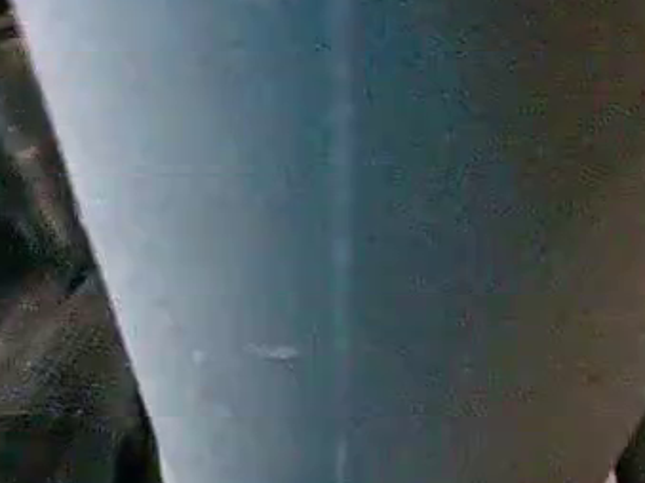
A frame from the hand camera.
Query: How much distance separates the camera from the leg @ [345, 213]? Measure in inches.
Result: About 2 inches
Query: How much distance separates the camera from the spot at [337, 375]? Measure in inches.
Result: About 2 inches
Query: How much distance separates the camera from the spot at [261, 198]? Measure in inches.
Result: About 2 inches
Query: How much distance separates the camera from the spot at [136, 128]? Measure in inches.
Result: About 2 inches
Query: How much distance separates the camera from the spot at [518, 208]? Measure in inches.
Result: About 2 inches
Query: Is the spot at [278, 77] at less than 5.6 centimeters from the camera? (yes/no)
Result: Yes
